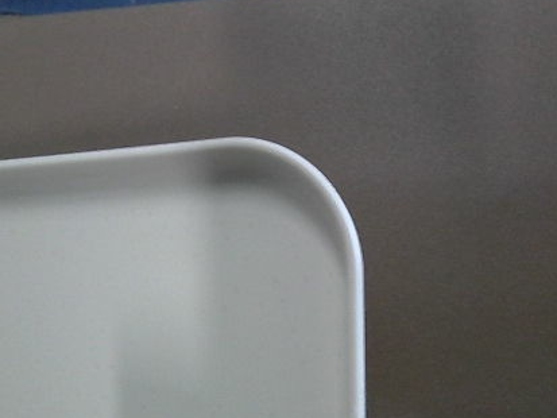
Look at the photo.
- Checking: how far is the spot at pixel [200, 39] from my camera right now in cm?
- 24.6 cm
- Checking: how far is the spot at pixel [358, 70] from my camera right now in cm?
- 23.4 cm
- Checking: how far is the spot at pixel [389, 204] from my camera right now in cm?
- 22.5 cm
